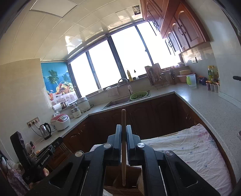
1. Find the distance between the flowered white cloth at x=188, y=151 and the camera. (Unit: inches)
12.3in from the camera.
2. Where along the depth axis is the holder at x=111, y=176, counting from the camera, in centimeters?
Its depth is about 24.9cm.
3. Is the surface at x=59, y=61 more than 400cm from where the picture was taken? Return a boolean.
false
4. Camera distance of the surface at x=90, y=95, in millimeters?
It's about 2122mm away.
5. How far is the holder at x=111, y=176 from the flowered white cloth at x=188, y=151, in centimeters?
Around 35.6cm, point to point.
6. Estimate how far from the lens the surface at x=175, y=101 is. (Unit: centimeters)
I'd say 110.5cm.
